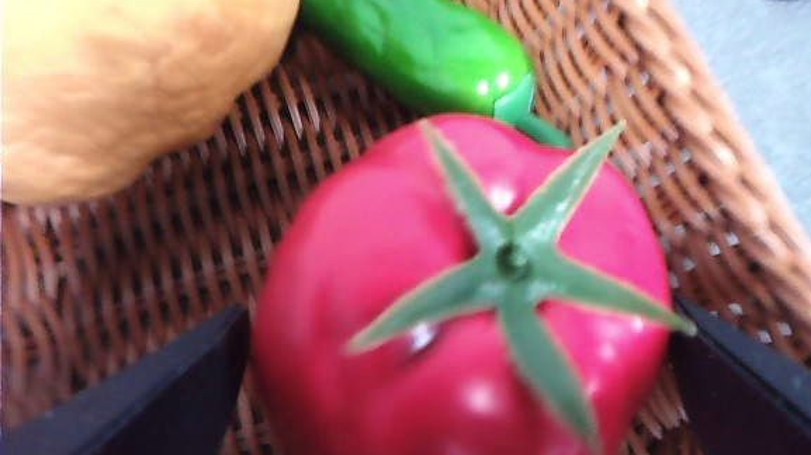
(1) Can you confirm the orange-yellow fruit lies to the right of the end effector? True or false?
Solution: False.
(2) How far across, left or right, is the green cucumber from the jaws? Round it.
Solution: Left: 2 centimeters.
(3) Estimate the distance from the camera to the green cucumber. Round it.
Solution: 18 centimeters.
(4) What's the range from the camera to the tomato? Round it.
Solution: 10 centimeters.
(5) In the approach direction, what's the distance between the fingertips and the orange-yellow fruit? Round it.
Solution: 4 centimeters.
